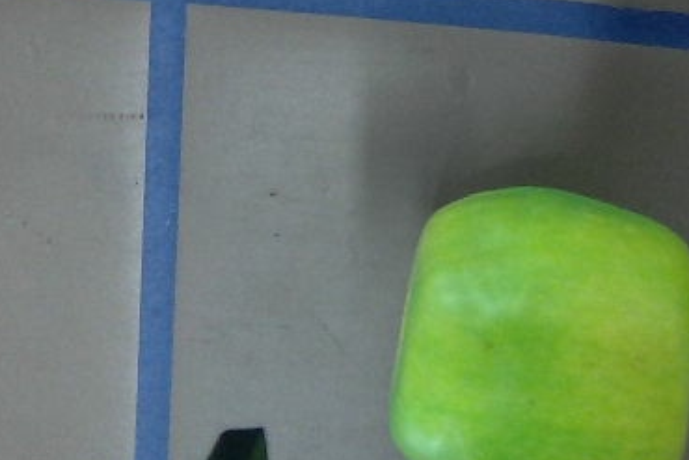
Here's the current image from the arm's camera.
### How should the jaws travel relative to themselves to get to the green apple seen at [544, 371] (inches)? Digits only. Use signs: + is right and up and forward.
0.2, 0.1, 1.0

